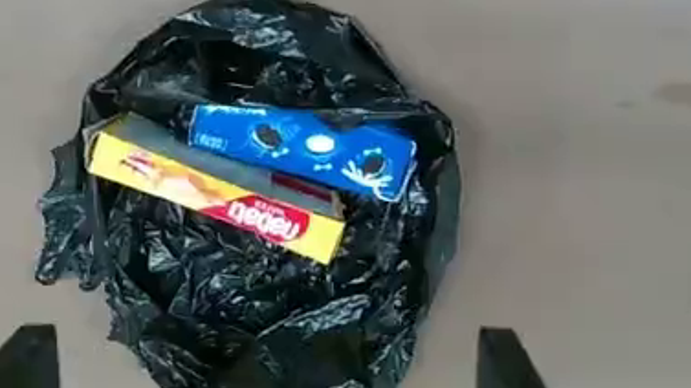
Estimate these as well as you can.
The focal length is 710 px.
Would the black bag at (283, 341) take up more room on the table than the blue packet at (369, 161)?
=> yes
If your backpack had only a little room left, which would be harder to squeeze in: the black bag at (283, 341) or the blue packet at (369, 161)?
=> the black bag
